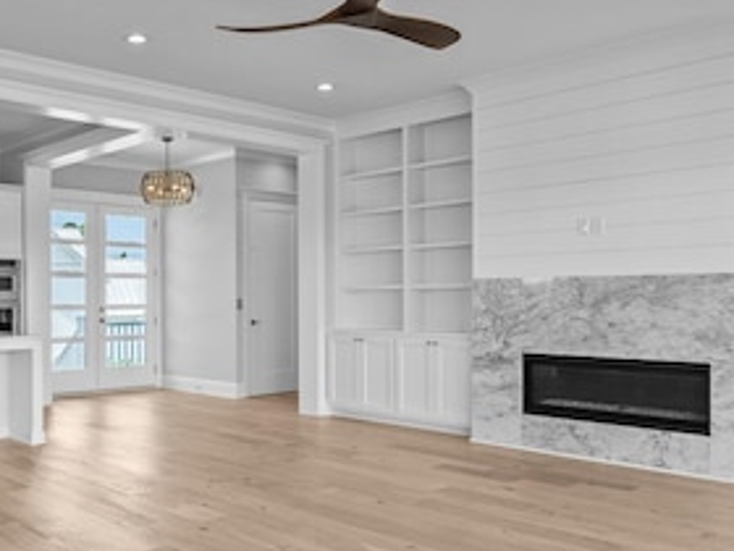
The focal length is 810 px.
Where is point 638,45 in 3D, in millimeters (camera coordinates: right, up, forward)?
(1653, 1451, 5582)

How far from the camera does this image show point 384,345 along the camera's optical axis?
23.6ft

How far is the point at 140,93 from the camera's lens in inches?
234

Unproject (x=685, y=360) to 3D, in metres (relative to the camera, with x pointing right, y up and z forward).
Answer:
(1.91, -0.54, 5.49)

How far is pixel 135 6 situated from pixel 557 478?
3765mm

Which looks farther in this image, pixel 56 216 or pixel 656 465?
pixel 56 216

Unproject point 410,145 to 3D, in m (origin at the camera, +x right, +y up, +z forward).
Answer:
(0.32, 1.13, 7.28)

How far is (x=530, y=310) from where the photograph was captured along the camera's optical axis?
6.12 m

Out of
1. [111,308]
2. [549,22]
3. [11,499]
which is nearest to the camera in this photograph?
[11,499]

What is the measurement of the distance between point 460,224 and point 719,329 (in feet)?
7.47

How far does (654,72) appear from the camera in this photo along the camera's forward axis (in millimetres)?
5615

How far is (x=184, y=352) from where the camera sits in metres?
9.49

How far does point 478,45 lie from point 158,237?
5.43 metres

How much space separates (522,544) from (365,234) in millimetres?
4245

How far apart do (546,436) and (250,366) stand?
3.98 metres

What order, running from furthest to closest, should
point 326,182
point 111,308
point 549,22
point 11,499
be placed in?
point 111,308 > point 326,182 > point 549,22 > point 11,499

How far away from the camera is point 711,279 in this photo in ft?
17.8

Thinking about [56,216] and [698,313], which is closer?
[698,313]

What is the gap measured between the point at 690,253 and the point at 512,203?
4.07 ft

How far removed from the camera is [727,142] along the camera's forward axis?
5362 mm

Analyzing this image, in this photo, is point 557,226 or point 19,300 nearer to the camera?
point 557,226

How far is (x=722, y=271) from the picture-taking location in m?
5.39

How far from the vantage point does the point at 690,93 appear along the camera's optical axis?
18.0 feet
